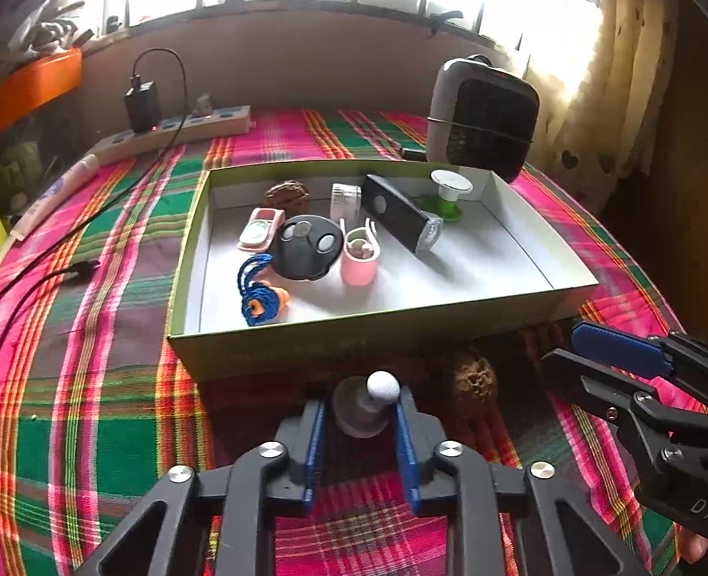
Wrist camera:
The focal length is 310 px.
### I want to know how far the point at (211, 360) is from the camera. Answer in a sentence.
Looking through the camera, the point at (211, 360) is about 11cm away.

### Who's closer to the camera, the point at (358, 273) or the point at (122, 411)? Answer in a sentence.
Between the point at (358, 273) and the point at (122, 411), the lens is nearest to the point at (122, 411).

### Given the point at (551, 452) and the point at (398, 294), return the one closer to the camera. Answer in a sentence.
Out of the point at (551, 452) and the point at (398, 294), closest to the camera is the point at (551, 452).

